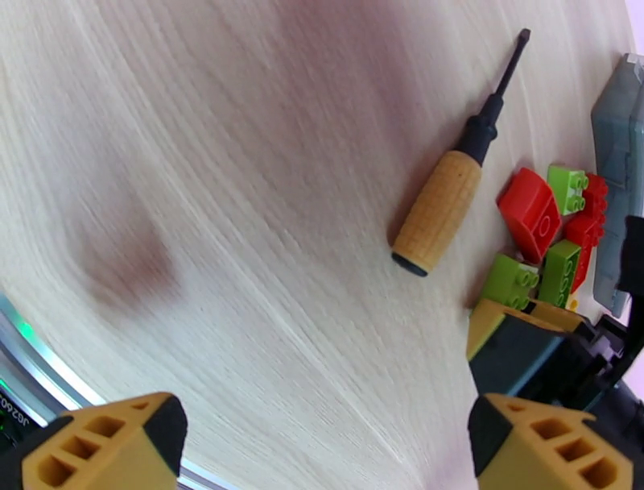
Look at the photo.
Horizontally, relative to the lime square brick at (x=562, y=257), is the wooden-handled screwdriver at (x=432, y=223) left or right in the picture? Left.
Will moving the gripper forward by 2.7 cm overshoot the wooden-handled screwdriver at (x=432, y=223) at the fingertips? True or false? False.
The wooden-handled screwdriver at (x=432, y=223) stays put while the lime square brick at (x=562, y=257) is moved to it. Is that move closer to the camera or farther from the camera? Closer.
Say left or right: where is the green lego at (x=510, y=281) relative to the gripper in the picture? Right.
